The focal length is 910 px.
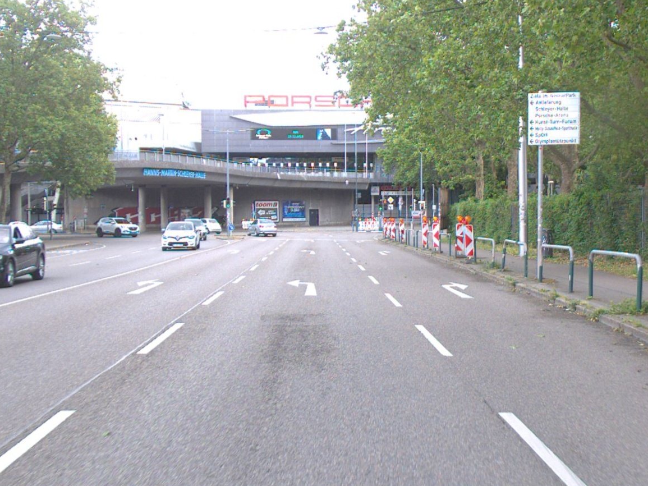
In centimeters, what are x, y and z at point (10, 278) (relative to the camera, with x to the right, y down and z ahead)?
(-732, 77, 2198)

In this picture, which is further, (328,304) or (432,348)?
(328,304)

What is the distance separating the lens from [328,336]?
467 inches

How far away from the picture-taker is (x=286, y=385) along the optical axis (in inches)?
330

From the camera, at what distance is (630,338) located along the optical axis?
12.0 metres

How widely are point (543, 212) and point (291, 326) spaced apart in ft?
80.0

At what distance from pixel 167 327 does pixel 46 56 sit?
55.7m

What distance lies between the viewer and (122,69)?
64177mm

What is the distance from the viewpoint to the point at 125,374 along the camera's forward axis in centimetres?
897

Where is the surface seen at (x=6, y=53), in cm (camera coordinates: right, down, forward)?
(-1984, -1137, 5856)

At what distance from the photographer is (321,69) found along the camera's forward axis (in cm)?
4573

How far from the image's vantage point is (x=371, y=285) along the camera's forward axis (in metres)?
21.2

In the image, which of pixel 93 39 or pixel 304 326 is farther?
pixel 93 39

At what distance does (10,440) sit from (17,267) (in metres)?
16.7

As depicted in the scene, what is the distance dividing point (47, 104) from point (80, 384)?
5642 cm

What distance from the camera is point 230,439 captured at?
6350 mm

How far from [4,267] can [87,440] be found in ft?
54.4

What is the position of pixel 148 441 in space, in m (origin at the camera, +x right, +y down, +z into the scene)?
(-1.20, 1.30, 6.39)

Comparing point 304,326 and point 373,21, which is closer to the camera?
point 304,326

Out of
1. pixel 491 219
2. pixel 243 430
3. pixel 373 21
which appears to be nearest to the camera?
pixel 243 430

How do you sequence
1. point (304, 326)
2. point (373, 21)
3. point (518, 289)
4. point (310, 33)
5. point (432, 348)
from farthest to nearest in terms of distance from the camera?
1. point (310, 33)
2. point (373, 21)
3. point (518, 289)
4. point (304, 326)
5. point (432, 348)

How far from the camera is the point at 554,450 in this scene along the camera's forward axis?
606 centimetres

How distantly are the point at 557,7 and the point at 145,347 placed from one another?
8.16 m
